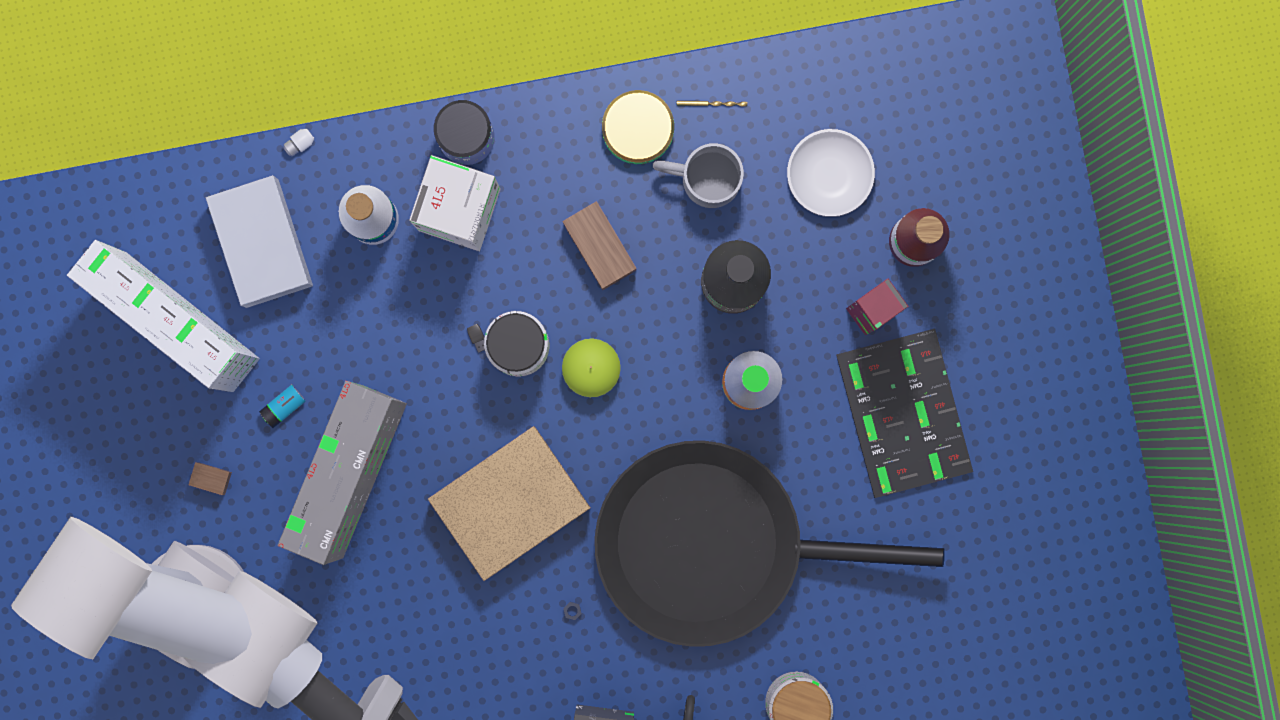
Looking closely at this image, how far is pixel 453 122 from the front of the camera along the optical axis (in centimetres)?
432.0

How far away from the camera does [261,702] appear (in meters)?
4.01

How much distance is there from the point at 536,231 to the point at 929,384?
496mm

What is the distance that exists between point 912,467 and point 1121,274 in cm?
33.8

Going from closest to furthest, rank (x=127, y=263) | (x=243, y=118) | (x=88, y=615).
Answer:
1. (x=88, y=615)
2. (x=127, y=263)
3. (x=243, y=118)

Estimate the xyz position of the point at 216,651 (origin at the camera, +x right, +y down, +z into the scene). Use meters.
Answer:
(-0.444, 0.306, 3.953)

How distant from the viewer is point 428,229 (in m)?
4.30

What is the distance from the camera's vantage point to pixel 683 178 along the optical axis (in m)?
4.40

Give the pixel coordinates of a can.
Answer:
(464, 132)

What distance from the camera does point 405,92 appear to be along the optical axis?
5.12 metres

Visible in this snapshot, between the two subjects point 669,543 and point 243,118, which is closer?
point 669,543

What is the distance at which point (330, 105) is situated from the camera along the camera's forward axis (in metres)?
5.12

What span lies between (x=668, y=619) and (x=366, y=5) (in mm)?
1133

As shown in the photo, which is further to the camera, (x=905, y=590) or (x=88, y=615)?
(x=905, y=590)

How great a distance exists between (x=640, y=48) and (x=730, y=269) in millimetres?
1044

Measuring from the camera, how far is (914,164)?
174.89 inches

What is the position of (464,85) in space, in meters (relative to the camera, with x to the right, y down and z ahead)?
(-0.238, -0.373, 5.123)

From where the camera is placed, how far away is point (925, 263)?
4.39 meters
